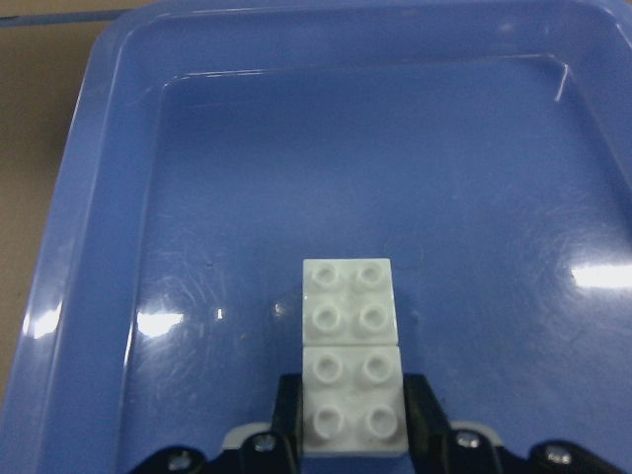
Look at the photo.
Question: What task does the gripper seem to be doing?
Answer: Picking up or placing toy bricks

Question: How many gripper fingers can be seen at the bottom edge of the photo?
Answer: Two

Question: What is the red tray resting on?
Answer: The tray is blue, not red, and it seems to be resting on a brown surface.

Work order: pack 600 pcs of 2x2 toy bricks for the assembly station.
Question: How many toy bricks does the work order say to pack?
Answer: The work order says to pack 600 pcs of toy bricks.

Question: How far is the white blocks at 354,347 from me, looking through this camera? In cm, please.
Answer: 14.9 cm

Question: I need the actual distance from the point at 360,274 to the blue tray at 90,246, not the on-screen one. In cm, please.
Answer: 9.9 cm

